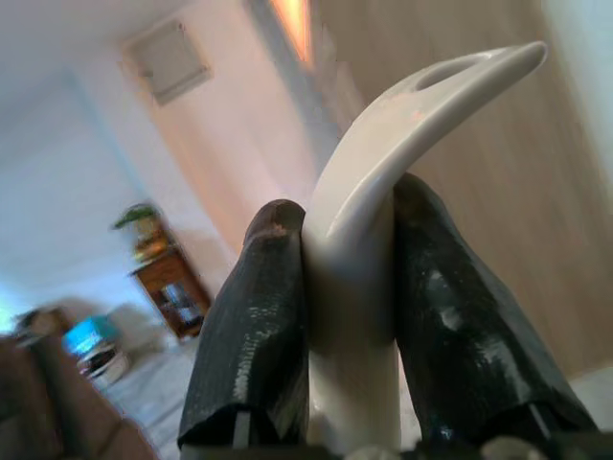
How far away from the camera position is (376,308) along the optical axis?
7.6cm

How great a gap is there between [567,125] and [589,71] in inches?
4.56

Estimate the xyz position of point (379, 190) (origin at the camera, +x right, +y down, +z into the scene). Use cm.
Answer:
(1.2, -0.6, 6.4)

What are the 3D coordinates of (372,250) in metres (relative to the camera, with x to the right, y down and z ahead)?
(0.012, 0.005, 0.070)

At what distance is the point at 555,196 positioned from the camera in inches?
36.44

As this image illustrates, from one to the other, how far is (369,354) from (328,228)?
1.18 inches

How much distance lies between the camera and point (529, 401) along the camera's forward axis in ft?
0.256

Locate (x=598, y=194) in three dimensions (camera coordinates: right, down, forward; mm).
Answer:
(705, -75, 920)

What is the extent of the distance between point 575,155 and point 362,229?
105.5cm

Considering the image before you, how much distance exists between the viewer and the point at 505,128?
89.4cm

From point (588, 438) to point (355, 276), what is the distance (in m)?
0.060

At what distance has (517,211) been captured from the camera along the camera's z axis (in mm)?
938

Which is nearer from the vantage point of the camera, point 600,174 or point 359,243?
point 359,243

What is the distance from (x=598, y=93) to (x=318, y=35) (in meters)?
0.691

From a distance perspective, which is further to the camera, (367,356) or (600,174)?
(600,174)

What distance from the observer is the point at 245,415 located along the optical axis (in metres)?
0.084

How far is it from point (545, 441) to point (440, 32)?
0.960m

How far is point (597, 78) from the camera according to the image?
0.827 metres

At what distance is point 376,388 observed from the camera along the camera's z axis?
85 millimetres

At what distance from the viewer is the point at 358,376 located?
8.3 cm

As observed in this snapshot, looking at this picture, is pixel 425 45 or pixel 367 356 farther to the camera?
pixel 425 45
